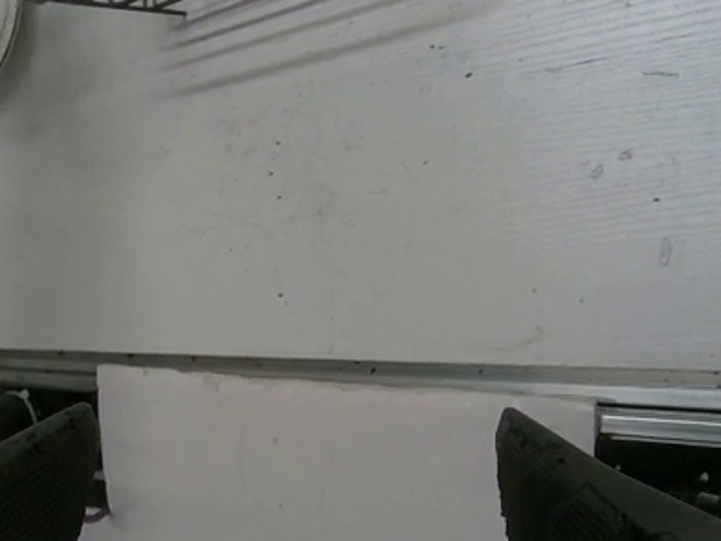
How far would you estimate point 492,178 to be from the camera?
405 mm

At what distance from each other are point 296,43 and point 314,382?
22.0 centimetres

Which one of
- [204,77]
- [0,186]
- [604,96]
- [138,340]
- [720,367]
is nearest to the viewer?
[720,367]

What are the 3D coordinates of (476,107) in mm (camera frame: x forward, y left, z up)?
(409, -63, 89)

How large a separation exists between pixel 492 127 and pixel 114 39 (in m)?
0.329

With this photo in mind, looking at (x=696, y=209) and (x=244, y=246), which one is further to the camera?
(x=244, y=246)

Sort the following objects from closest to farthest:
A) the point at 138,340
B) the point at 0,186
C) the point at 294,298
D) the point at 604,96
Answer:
the point at 604,96 < the point at 294,298 < the point at 138,340 < the point at 0,186

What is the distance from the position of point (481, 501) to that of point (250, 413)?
0.177m

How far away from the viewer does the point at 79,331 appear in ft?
1.999

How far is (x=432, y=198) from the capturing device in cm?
42.5

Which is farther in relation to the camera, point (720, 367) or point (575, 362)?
point (575, 362)

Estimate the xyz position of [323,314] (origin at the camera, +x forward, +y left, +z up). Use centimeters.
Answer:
(46.8, 2.4, -2.9)

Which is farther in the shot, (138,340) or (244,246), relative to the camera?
(138,340)

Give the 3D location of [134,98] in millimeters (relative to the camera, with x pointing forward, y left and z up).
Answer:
(562, 175, 133)

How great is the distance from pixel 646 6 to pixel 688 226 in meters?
0.107

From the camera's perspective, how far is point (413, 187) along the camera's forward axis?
1.415 feet

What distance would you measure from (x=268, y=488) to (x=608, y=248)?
0.278m

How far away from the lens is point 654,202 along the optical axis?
360 mm

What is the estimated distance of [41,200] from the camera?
0.633m

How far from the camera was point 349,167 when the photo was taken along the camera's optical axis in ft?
1.494

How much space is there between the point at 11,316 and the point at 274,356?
1.066ft

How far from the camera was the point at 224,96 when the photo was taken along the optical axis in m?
0.510

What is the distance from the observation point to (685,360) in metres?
0.352
